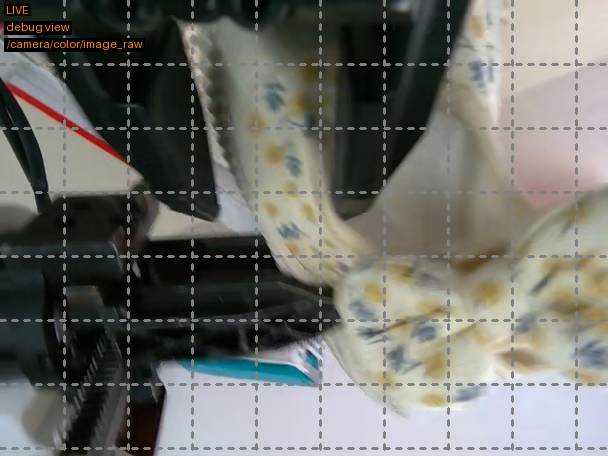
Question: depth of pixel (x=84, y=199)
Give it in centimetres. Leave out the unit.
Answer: 12.1

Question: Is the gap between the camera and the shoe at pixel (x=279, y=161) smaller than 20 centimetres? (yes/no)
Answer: Yes.

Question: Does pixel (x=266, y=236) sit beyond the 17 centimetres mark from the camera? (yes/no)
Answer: No.

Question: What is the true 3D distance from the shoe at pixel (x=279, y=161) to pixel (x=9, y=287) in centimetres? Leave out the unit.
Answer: 8.2

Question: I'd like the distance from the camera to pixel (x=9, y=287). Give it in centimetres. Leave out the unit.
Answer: 10.0

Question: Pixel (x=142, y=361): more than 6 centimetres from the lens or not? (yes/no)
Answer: Yes.

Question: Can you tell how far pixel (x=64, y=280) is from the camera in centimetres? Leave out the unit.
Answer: 10.2

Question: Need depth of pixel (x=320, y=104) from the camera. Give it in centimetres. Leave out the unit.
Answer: 8.8

